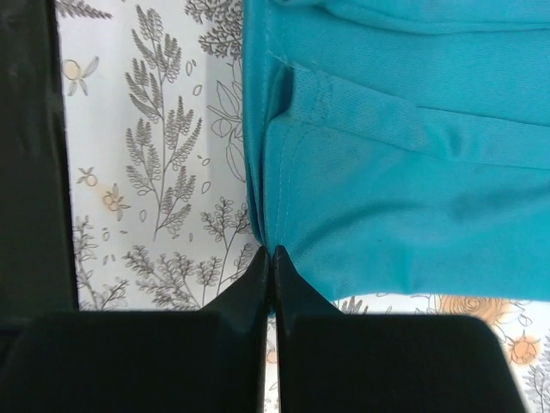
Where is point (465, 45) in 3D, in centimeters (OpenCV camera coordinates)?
(8.3, -7.2, 14.6)

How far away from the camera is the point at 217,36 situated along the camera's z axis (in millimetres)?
155

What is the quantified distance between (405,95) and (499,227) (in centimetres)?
8.6

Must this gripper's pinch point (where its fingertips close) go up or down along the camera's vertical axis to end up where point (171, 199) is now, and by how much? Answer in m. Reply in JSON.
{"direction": "up", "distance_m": 0.025}

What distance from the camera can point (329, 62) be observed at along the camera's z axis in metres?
0.152

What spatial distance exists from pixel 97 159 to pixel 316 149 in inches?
4.28

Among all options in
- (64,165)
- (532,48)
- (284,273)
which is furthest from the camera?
(64,165)

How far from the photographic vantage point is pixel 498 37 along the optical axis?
146 millimetres

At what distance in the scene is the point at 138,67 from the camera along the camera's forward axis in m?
0.157

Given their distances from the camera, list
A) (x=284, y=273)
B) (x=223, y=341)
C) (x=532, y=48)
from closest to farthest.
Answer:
(x=223, y=341), (x=284, y=273), (x=532, y=48)

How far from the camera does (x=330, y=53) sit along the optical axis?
5.97 inches

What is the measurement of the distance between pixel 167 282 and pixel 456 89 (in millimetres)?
176

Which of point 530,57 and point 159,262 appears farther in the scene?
point 159,262

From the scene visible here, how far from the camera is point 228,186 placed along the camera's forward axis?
17.6 cm

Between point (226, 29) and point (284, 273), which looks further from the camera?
point (226, 29)

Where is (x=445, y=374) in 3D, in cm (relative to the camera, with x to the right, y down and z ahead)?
(1.5, 1.5, 3.0)

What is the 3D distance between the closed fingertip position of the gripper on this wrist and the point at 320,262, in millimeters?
30

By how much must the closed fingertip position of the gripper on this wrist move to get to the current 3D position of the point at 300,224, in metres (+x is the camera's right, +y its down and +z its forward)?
(0.013, -0.012, 0.014)

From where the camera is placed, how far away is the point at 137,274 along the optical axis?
0.617 ft

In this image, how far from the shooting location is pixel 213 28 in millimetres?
154

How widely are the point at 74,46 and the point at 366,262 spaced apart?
172 mm

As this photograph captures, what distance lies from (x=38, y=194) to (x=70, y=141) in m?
0.034

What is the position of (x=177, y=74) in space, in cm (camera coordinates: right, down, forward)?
(-4.6, -6.4, 15.8)

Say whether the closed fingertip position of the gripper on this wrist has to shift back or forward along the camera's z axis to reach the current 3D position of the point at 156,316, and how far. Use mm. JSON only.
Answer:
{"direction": "back", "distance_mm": 115}

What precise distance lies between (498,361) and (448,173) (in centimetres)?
15.0

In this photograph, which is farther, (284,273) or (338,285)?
(338,285)

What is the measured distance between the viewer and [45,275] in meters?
0.185
